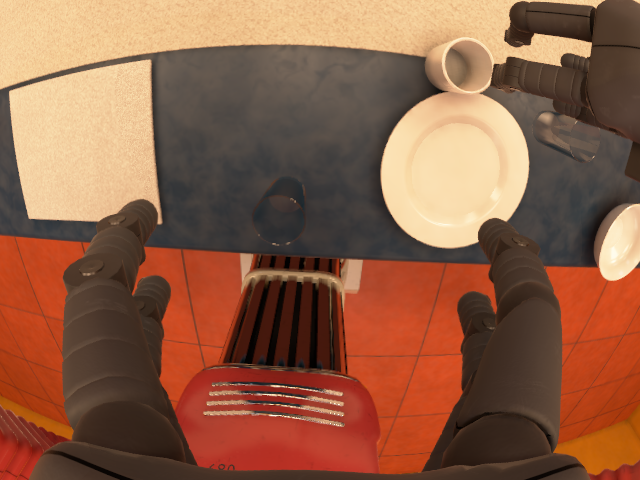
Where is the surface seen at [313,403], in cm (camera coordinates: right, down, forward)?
(-1.0, 24.0, 44.9)

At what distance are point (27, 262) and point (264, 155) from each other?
1975mm

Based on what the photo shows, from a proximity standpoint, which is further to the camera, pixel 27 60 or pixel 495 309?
pixel 495 309

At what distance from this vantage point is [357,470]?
1.216 ft

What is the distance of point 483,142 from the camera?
47.3cm

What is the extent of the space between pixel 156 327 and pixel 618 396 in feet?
13.191

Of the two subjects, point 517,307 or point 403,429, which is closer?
point 517,307

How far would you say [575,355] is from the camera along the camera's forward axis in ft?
5.833

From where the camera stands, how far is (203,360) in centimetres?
173.3

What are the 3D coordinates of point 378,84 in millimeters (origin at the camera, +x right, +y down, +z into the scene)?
(85, -227, 445)

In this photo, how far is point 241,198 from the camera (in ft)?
1.723

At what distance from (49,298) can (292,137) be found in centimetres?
205.7

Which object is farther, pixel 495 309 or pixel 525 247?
pixel 495 309

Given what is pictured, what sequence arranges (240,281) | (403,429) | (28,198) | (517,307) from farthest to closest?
(403,429) → (240,281) → (28,198) → (517,307)

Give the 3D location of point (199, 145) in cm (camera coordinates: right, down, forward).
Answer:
(-18.9, -14.8, 48.6)

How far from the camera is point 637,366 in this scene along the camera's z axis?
1950 mm

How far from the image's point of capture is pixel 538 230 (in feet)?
1.786

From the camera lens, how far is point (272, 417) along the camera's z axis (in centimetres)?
41.6

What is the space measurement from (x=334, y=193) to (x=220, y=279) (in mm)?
1108

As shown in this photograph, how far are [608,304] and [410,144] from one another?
2162 mm

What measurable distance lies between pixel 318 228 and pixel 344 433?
323 millimetres

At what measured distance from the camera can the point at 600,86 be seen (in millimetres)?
96

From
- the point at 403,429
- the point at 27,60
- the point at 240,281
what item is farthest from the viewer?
the point at 403,429
